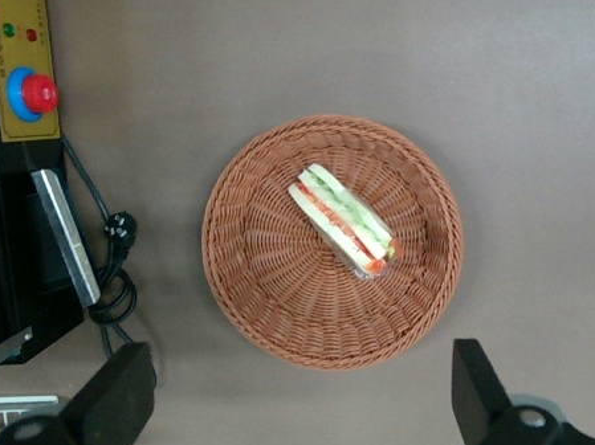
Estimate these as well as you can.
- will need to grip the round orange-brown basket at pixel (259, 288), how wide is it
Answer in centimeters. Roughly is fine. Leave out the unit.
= 29
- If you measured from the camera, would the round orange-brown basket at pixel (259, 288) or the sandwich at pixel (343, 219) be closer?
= sandwich
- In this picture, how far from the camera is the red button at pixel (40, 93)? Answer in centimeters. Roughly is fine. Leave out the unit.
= 56
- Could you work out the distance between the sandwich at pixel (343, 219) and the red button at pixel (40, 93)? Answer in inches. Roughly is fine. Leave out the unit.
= 14
